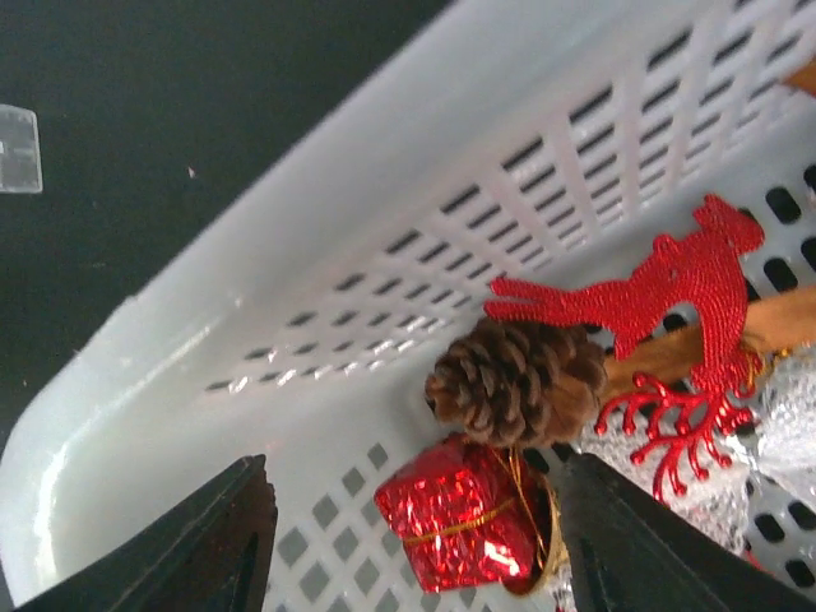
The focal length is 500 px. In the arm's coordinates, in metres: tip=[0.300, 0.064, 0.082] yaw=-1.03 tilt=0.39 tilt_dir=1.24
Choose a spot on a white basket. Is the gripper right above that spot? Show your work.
White basket: pixel (537, 137)
Spot straight below the gripper: (448, 421)
Error right in the picture ≈ 0.020 m
Error up in the picture ≈ 0.061 m
Picture right, in the arm's axes = (cos(yaw), sin(yaw)) = (cos(-1.03), sin(-1.03)) = (0.515, -0.857)
Picture up, in the arm's axes = (-sin(yaw), cos(yaw)) = (0.857, 0.515)
Move = error right × picture right + error up × picture up = 0.020 × (0.515, -0.857) + 0.061 × (0.857, 0.515) = (0.063, 0.014) m
New position = tip + move = (0.300, 0.064) + (0.063, 0.014) = (0.363, 0.078) m
Distance to move = √(0.063² + 0.014²) = 0.065 m
Lined up (within 0.02 m)? 0.065 ≥ 0.02, so no
